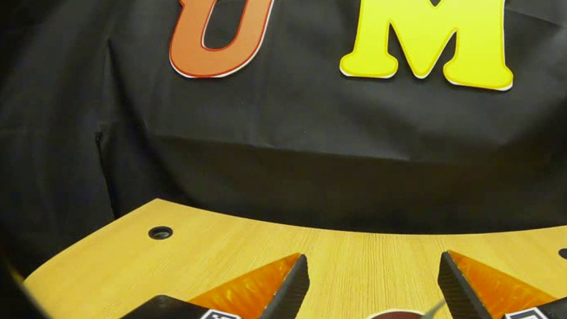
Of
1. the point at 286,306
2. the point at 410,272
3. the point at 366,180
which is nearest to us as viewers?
the point at 286,306

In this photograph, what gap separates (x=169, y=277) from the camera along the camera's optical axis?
35.1 centimetres

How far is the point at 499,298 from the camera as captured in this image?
0.067 meters

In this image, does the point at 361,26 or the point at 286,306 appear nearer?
the point at 286,306

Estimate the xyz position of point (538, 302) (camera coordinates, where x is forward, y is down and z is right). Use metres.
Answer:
(0.052, 0.070, 0.093)

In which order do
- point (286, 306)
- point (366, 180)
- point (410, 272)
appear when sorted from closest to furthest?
point (286, 306)
point (410, 272)
point (366, 180)

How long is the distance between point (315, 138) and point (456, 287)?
1.364 ft

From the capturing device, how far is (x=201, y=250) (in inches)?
17.08

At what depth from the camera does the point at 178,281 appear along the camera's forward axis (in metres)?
0.344

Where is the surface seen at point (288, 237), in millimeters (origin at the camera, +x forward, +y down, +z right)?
(487, 168, 1)

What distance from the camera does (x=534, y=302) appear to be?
0.176ft

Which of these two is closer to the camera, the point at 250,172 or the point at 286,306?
the point at 286,306

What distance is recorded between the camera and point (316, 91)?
18.82 inches

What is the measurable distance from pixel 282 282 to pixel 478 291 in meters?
0.093

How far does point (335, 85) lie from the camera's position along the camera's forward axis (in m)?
0.465

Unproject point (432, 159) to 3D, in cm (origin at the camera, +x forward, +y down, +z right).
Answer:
(42.4, 0.1, 26.8)

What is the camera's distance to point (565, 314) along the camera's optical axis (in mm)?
33

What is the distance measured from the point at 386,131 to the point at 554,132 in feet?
1.198

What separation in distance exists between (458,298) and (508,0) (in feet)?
1.996

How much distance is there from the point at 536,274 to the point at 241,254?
0.512 meters

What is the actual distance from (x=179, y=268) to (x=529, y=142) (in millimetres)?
689

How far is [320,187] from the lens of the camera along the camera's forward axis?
0.514 meters

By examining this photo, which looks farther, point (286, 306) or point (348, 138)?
point (348, 138)
